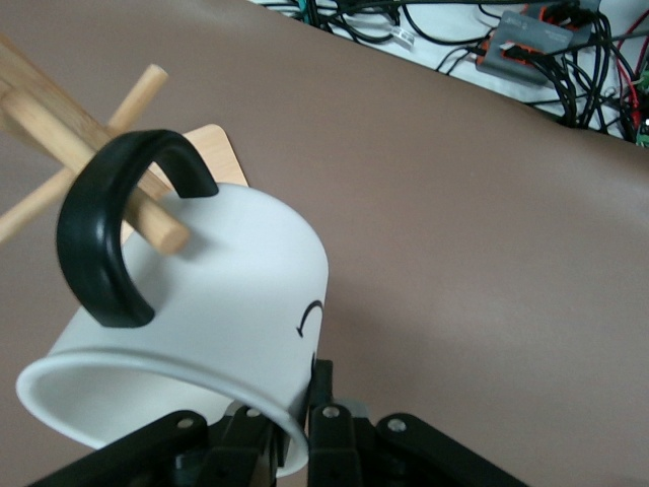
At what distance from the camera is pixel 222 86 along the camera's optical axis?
44.8 cm

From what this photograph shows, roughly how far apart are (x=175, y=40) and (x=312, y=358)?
1.450 ft

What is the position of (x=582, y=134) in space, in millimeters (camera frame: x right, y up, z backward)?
(338, 150, -517)

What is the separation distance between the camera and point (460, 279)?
47.4 cm

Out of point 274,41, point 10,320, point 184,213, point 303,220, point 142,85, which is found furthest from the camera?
point 274,41

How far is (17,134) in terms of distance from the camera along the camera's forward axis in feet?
0.484

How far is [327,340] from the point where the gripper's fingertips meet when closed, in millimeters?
282

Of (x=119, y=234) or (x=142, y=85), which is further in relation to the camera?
(x=142, y=85)

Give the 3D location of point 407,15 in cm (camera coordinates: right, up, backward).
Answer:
(10.1, 29.6, -49.8)

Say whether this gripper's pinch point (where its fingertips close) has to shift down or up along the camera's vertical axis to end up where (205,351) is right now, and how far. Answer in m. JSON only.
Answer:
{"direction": "up", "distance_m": 0.034}

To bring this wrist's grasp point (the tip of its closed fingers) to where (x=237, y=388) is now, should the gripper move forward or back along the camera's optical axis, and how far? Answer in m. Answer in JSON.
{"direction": "back", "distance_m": 0.058}

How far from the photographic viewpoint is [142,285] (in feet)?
0.388

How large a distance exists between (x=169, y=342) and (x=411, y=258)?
0.387 metres

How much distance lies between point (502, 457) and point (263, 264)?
468 millimetres

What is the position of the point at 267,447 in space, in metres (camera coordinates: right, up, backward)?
(-0.016, -0.054, -0.105)

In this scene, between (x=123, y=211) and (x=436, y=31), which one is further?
(x=436, y=31)

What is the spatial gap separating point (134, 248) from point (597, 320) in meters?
0.559

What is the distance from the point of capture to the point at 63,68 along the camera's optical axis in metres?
0.423

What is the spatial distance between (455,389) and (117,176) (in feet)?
1.496

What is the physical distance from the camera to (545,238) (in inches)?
19.53

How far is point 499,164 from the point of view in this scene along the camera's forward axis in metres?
0.495

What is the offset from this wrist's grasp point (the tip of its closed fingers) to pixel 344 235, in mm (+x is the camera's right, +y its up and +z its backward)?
(29, 76, -292)

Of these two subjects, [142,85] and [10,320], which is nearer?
[142,85]

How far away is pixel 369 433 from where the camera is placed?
0.115 m

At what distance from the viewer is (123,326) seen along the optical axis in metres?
0.106

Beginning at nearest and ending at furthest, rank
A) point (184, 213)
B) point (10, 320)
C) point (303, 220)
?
point (184, 213)
point (303, 220)
point (10, 320)

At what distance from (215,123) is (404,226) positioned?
24.8 cm
